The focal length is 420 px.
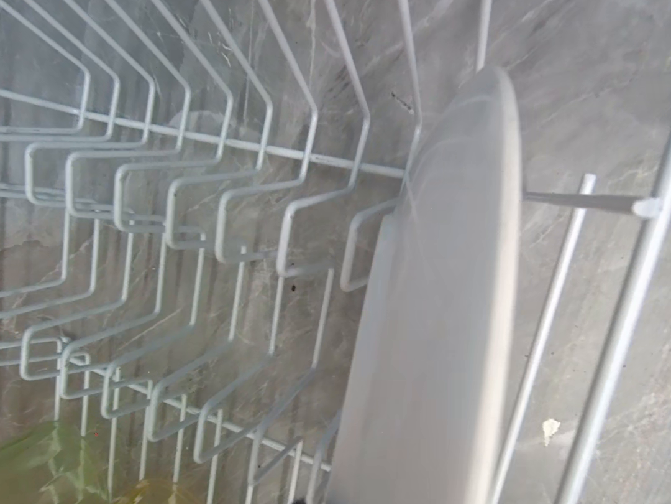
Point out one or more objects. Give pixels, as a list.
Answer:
- white plate (442,309)

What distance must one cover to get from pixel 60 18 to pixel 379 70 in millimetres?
222

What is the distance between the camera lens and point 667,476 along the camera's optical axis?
183 mm

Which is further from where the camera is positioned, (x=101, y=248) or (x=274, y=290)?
(x=101, y=248)

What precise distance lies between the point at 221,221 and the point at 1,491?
0.604 ft

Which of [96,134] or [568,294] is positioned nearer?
[568,294]

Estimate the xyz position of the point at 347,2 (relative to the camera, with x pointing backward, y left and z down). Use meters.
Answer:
(-0.225, -0.007, -0.118)

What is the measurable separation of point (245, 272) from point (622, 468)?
0.728 ft

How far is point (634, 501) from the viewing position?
0.616 feet

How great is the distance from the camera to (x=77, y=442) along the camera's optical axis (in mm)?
272

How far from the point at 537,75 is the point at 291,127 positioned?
0.414 feet

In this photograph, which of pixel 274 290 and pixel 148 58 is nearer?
pixel 274 290

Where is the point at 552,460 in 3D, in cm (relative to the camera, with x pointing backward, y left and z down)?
(-20.0, -11.0, 9.9)

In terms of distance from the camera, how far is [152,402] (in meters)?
0.286

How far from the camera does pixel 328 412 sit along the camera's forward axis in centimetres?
24.1

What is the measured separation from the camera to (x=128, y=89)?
278 millimetres

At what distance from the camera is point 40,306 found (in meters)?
0.318

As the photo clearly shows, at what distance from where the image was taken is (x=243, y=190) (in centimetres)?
25.1
